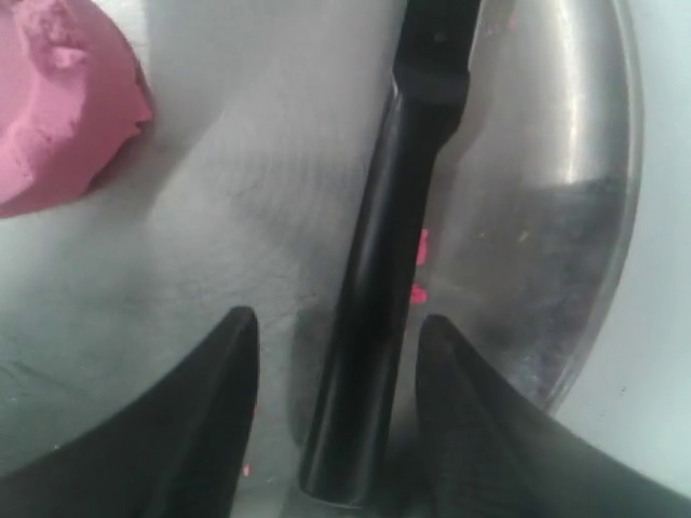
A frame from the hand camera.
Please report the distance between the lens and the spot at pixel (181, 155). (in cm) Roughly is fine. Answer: 14cm
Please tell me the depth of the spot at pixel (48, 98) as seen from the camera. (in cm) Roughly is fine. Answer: 11cm
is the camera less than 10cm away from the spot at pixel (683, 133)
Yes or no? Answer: no
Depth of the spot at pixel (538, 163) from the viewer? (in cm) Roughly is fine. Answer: 15cm
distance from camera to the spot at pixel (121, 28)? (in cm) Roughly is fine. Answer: 14cm
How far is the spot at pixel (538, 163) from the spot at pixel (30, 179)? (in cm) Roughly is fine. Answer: 13cm
